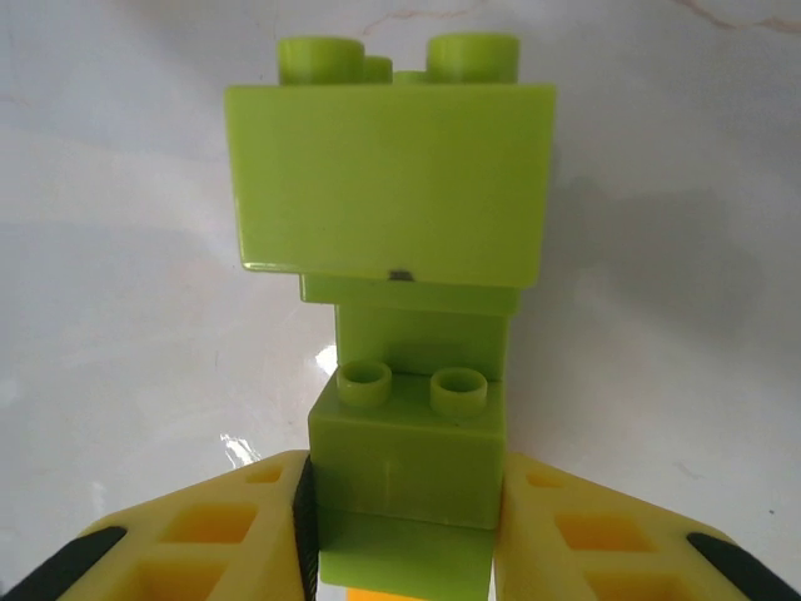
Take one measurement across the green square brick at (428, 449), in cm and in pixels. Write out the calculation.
Real size ~ 3.1 cm
Edge pixels: (311, 440), (503, 456)
Size in the image = sqrt((503 - 311)**2 + (456 - 440)**2) = 193 px
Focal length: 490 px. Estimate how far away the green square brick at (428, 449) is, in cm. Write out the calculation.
Distance = focal length * real size / size in the image = 490 * 3.1 / 193 = 7.9 cm
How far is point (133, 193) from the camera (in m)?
0.200
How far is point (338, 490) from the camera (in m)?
0.081
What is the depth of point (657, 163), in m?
0.119
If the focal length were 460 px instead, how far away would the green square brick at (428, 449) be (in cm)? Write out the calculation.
Distance = focal length * real size / size in the image = 460 * 3.1 / 193 = 7.4 cm
